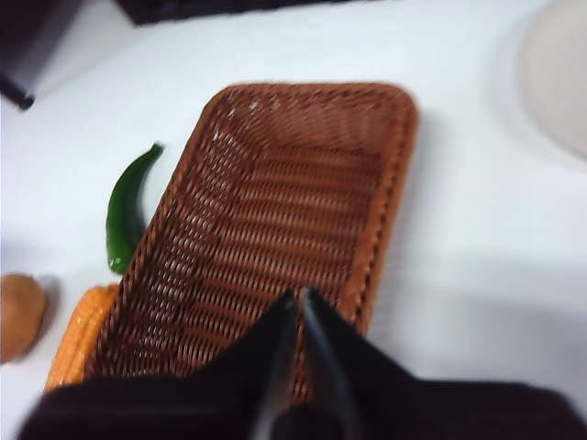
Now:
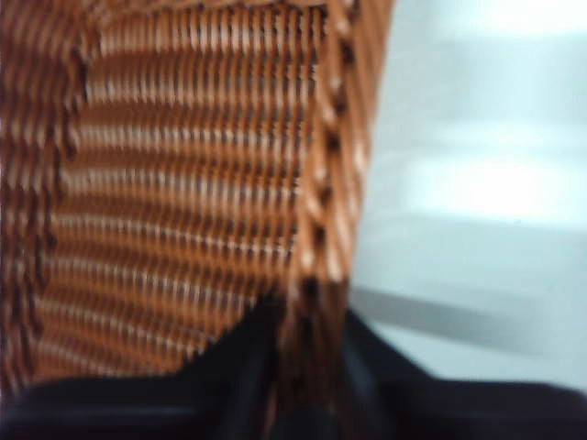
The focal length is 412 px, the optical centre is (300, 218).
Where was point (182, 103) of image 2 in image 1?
[314, 185]
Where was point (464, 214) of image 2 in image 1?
[450, 241]
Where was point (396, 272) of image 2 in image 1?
[419, 266]
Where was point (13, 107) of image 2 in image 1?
[220, 178]
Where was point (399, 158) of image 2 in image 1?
[421, 217]
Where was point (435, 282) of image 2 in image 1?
[437, 270]
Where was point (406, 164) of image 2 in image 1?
[424, 220]
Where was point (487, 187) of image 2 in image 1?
[460, 231]
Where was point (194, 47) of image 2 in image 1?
[324, 162]
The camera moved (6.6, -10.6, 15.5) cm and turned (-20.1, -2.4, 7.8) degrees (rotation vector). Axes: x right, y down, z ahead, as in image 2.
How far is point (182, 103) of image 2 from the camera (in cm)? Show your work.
In image 1: (314, 185)
Lens distortion: small
With the camera's turn undone = (314, 185) rotated by (20.1, 2.4, -7.8) degrees = (318, 26)
Shift in x = 318 − 182 = 136 px
Pixels from centre = 318 − 300 = 18 px
Depth = (focal length × move right − pixels from centre × move ahead) ÷ shift = (412 × 6.6 − 18 × 15.5) ÷ 136 = (2719.2 − 279) ÷ 136 = 2440.2 ÷ 136 = 17.9 cm
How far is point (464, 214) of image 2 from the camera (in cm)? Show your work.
In image 1: (450, 241)
Lens distortion: small
With the camera's turn undone = (450, 241) rotated by (20.1, 2.4, -7.8) degrees = (470, 68)
Shift in y = 68 − 214 = -146 px
Pixels from centre = 68 − 218 = -150 px
Depth = (focal length × move down − pixels from centre × move ahead) ÷ shift = (412 × (-10.6) − (-150) × 15.5) ÷ (-146) = (-4367.2 − (-2325)) ÷ (-146) = -2042.2 ÷ (-146) = 14.0 cm
